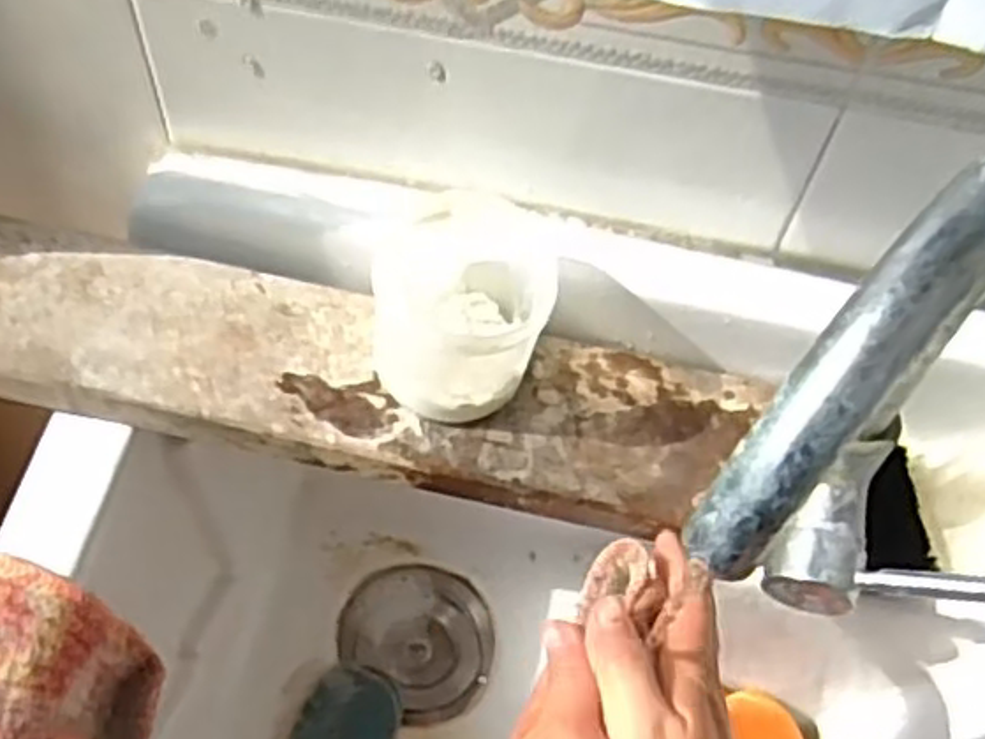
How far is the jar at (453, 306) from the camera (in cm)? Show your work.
Edge pixels: (463, 191), (463, 424)
True size: about 11.6 cm
Apparent size = 424 - 191 = 233 px
Focal length: about 1080 px
Distance = focal length * true size / apparent size = 1080 * 11.6 / 233 = 53.8 cm
